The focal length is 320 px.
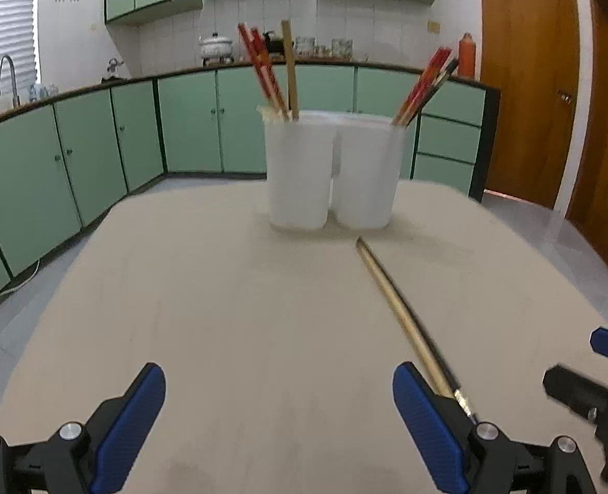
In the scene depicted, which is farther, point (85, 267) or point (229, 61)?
point (229, 61)

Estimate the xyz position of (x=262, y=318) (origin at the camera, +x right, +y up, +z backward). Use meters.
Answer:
(-0.031, -0.053, -0.231)

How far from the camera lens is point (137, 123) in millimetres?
1727

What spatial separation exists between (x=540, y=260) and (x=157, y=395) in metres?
0.42

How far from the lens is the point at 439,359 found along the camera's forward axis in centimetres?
19.4

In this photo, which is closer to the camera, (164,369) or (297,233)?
(164,369)

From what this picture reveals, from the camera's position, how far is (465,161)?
166.4cm

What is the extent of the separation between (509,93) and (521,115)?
18.7cm

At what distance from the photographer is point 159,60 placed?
2201 mm

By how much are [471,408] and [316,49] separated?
200.4cm

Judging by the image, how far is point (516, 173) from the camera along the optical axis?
207.8cm

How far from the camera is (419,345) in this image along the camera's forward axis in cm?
20.5

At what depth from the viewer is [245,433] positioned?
0.15 m

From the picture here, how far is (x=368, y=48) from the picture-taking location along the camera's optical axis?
1.92 m

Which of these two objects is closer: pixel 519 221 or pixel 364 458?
pixel 364 458

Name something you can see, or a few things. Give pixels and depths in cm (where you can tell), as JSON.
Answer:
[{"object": "sink tap", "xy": [14, 81]}, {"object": "beige table", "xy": [225, 337], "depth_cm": 21.1}, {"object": "long bamboo chopstick", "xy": [407, 322], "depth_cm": 22.4}]

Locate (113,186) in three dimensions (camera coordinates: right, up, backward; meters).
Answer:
(-1.100, 0.389, -1.599)

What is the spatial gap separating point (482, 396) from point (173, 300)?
0.25m
